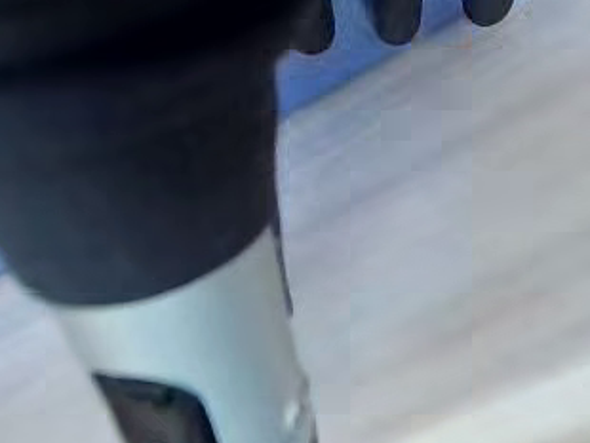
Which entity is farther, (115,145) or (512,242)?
(512,242)

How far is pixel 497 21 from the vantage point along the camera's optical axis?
15.1cm

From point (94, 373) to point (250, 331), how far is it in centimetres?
1.7

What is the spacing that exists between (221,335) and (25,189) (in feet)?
0.081

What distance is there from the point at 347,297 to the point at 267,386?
61 mm

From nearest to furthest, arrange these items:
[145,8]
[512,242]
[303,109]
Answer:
1. [145,8]
2. [512,242]
3. [303,109]

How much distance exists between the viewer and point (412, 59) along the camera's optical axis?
17.0 centimetres

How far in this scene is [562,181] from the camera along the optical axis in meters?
0.114

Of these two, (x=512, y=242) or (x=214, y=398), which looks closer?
(x=214, y=398)

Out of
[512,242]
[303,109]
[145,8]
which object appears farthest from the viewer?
[303,109]

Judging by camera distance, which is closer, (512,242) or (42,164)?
(42,164)

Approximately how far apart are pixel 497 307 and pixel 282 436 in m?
0.052

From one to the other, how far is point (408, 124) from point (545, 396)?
0.079m

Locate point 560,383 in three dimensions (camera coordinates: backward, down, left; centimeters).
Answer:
(-9.5, 2.6, -4.4)

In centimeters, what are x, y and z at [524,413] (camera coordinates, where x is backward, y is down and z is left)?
(-9.9, 3.2, -3.9)

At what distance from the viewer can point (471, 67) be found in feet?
0.500

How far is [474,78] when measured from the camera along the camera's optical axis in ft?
0.485

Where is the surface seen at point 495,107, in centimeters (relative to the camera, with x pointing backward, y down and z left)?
(-13.8, -2.8, -5.0)

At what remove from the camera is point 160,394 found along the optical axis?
2.55 inches

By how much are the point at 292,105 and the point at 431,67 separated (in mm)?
50

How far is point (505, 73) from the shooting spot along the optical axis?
143mm

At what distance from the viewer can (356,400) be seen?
0.375 ft

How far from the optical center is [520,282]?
108 millimetres
